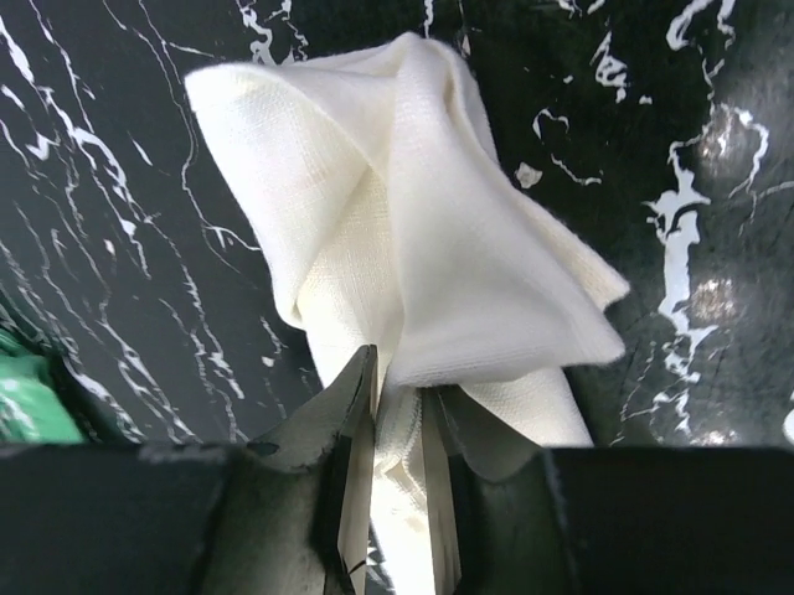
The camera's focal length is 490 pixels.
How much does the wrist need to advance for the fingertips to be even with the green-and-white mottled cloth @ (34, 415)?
6.6 cm
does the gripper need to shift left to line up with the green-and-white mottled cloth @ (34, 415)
yep
